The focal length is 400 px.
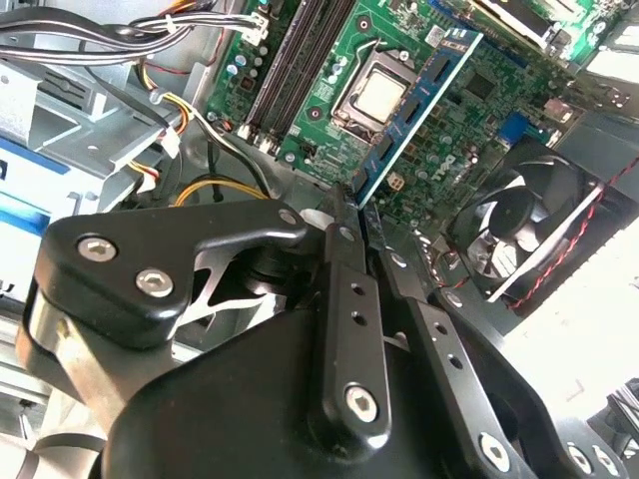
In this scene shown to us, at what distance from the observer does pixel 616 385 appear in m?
0.512

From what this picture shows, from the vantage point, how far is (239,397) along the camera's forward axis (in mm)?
65

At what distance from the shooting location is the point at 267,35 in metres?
0.291

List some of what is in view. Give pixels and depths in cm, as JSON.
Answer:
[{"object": "case fan", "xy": [529, 219], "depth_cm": 24.4}, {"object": "processor", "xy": [378, 92], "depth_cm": 31.0}, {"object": "stick", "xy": [418, 111], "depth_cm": 15.2}]

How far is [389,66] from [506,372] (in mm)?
260

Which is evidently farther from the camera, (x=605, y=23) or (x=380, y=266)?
(x=605, y=23)

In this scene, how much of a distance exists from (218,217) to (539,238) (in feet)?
0.678

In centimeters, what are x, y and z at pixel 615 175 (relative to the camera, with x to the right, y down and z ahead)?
(17.5, -3.6, 23.0)

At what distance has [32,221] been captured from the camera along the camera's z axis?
204mm

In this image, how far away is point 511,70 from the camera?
12.08 inches

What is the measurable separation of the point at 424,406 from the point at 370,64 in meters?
0.277

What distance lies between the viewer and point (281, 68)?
11.83 inches

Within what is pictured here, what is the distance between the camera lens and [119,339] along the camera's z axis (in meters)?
0.072

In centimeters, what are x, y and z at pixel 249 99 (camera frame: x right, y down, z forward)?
(-5.6, -11.0, 31.8)

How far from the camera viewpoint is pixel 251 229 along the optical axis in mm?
104

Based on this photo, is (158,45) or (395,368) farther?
(158,45)

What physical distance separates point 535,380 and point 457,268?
0.802 ft
